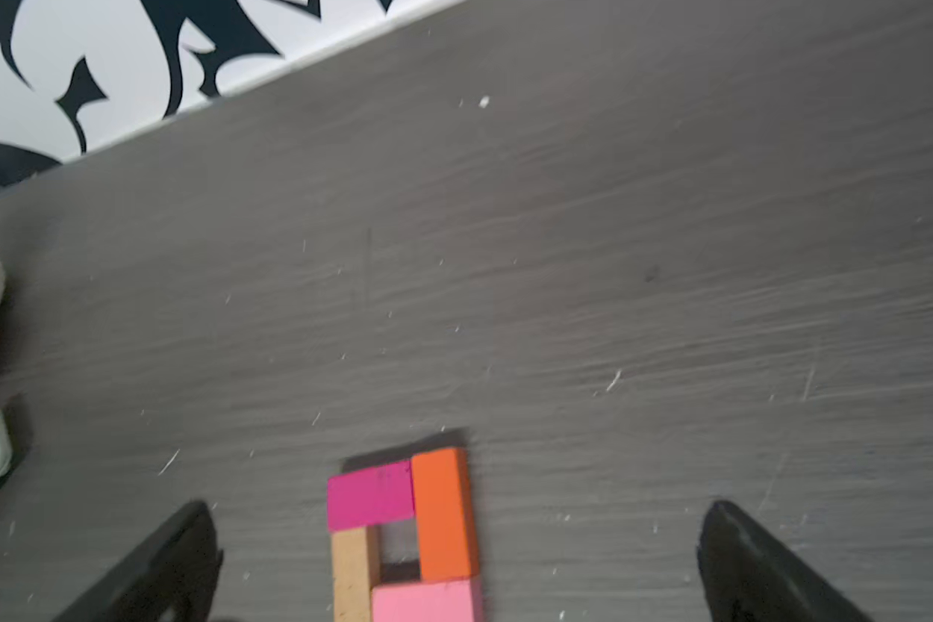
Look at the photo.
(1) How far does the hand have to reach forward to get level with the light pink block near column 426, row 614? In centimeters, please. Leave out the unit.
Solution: 9.1
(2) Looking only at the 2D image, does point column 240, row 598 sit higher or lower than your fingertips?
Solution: Lower.
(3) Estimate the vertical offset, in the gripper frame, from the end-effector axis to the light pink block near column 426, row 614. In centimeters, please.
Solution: 19.7 down
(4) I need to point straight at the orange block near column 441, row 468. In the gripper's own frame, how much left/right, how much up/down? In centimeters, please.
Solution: 1.7 to the left, 15.1 down
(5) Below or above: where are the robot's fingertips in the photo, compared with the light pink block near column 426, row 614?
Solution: Above.
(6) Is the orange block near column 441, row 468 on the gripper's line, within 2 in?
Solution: No.
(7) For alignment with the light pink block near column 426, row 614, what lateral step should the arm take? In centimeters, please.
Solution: 2.3 to the left
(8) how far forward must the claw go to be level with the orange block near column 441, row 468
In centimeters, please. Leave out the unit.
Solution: 13.9
